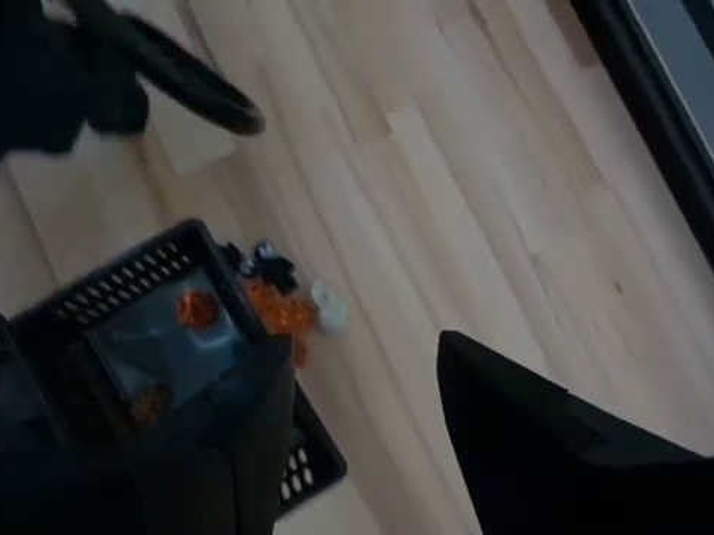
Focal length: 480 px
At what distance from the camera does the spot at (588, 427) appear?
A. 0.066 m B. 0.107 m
A
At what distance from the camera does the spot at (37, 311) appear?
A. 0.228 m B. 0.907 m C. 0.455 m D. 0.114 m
A
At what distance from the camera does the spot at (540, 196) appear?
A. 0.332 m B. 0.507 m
A
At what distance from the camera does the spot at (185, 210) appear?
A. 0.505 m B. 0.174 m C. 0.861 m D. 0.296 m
D
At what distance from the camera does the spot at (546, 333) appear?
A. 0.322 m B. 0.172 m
A
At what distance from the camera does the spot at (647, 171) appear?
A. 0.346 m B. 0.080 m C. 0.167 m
A
